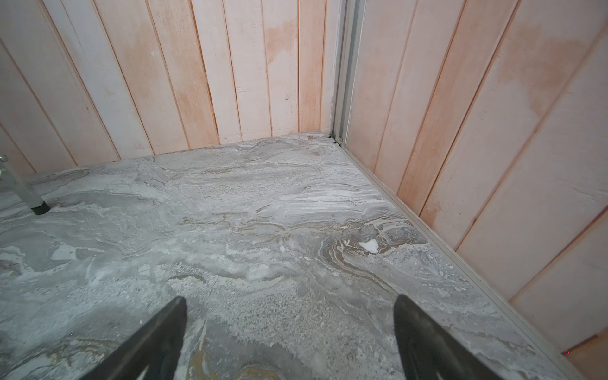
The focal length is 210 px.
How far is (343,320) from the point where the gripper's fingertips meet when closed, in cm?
12.1

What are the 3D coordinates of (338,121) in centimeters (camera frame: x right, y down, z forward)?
(11.6, -14.3, 50.1)

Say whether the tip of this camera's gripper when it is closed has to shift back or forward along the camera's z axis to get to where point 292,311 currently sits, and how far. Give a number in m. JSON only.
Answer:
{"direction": "forward", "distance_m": 0.099}

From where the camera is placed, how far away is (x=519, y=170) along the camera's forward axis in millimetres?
220

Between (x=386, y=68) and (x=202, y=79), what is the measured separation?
33.8cm

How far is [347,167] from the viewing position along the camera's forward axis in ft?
1.23

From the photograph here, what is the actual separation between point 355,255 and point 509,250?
0.569 ft

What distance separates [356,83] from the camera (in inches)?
17.73

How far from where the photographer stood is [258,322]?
0.19 meters

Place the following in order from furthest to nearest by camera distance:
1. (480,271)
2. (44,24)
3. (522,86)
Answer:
(44,24), (480,271), (522,86)

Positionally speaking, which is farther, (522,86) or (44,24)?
(44,24)

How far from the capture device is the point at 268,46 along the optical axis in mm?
413

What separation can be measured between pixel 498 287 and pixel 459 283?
0.09 metres

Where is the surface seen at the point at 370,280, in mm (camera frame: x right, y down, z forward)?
(82, 89, 215)

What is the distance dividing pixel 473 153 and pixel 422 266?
0.15 metres

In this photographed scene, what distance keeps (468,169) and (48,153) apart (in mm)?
696

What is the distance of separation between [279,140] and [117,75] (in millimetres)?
307

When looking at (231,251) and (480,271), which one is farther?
(480,271)

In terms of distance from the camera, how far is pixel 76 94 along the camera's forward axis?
0.37 m

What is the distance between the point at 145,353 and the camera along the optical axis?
68 mm

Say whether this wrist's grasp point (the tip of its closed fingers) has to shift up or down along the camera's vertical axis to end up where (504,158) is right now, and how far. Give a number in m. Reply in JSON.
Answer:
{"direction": "up", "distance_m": 0.079}

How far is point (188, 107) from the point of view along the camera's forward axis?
1.407ft

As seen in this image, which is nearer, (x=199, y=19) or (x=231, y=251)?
(x=231, y=251)

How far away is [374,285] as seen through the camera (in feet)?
0.69

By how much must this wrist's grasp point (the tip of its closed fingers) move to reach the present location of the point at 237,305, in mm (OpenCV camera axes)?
(-47, 54, 105)

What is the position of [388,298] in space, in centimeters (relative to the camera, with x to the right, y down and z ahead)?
(9.3, 9.9, 20.0)

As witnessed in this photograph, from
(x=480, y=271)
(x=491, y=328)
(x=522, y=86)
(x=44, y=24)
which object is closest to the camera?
(x=491, y=328)
